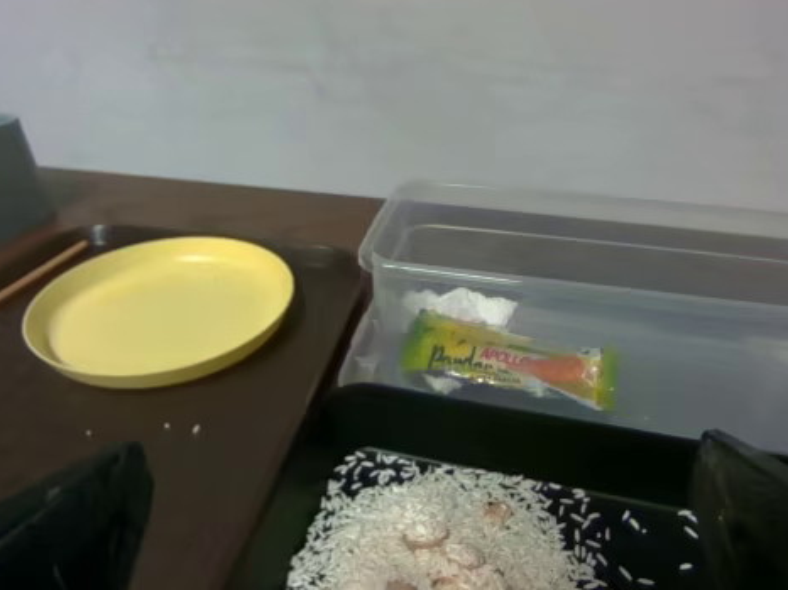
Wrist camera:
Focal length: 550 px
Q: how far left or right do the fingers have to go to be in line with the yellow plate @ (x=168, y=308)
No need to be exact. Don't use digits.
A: Left nineteen centimetres
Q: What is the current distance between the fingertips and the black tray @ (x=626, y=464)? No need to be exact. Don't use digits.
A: Twenty-two centimetres
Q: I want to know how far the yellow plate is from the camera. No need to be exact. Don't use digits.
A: Forty-two centimetres
